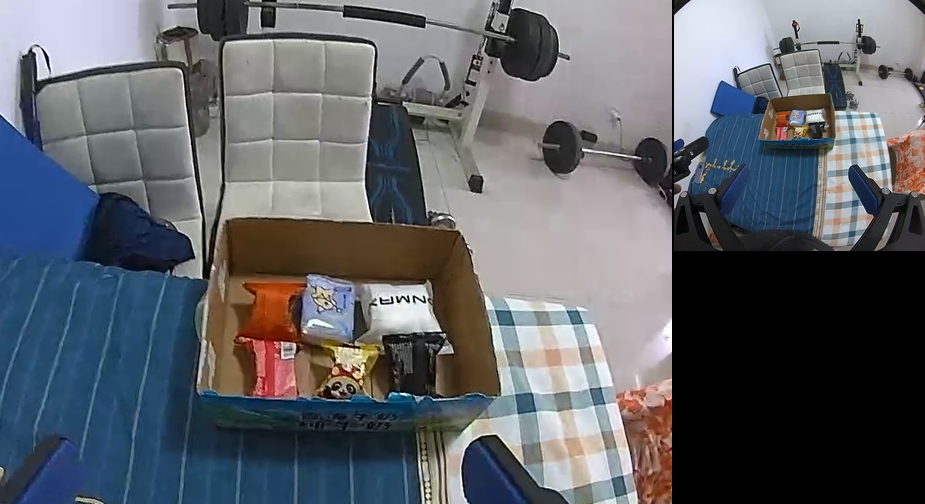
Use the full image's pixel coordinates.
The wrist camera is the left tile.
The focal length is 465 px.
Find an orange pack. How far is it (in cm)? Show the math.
Position in the image: (267, 309)
Edges: (268, 340), (273, 277)
Apparent size = sqrt((273 - 268)**2 + (340 - 277)**2) = 63 px
True size ~ 8.5 cm
Distance = focal length * true size / apparent size = 465 * 8.5 / 63 = 62.7 cm
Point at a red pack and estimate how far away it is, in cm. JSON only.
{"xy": [275, 368], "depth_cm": 55.1}
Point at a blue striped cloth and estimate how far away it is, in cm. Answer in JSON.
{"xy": [83, 378], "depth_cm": 57.1}
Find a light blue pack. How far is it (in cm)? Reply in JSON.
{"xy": [326, 306], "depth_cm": 59.1}
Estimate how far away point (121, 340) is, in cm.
60.9
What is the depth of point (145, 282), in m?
0.662
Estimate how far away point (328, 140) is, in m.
1.150
